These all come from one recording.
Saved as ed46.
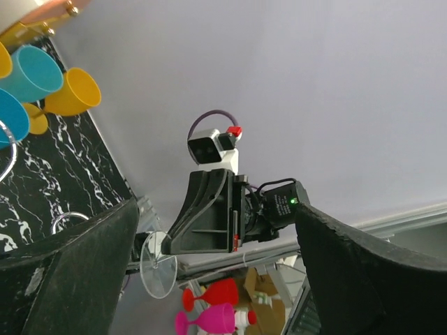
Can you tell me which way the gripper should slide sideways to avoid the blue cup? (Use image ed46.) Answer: Right
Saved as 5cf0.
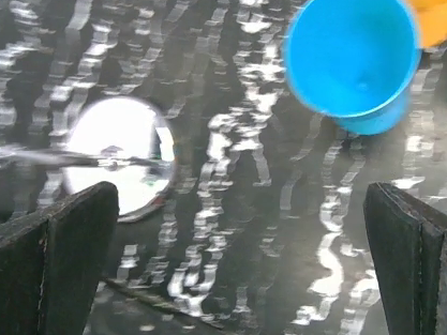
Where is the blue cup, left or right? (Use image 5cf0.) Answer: Right
